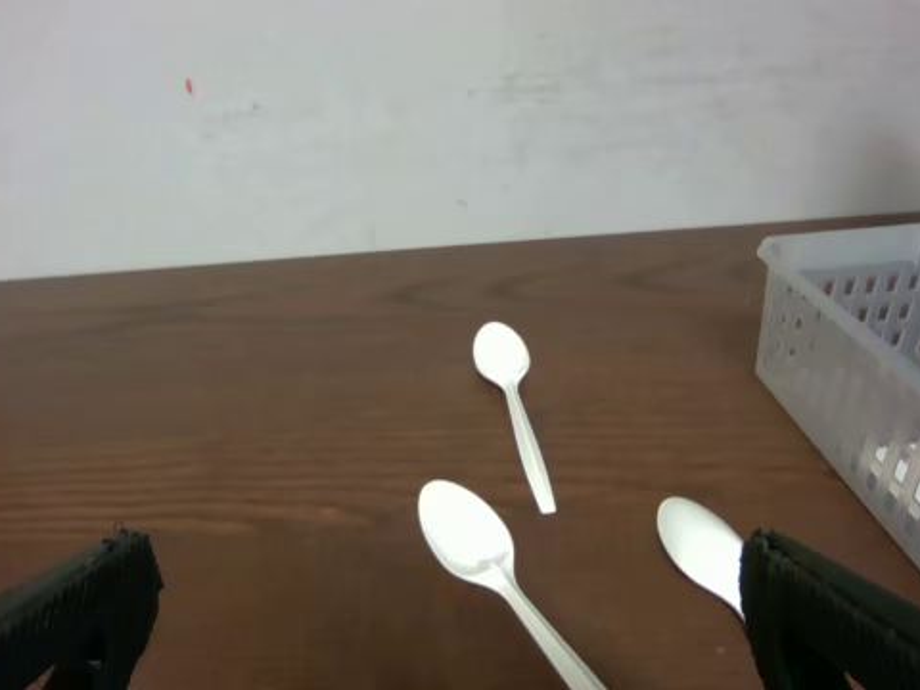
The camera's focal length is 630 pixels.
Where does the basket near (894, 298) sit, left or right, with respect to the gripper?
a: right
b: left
a
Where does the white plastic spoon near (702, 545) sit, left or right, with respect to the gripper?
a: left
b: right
b
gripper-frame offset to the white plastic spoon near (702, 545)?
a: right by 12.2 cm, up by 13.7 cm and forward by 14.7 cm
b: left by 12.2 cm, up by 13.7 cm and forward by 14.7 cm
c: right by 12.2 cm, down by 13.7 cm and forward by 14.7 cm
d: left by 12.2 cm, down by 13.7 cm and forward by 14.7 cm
c
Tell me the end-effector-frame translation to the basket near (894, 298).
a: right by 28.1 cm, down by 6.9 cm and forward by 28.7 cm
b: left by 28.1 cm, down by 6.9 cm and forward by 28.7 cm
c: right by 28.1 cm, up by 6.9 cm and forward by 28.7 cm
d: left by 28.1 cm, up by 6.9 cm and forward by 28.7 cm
a
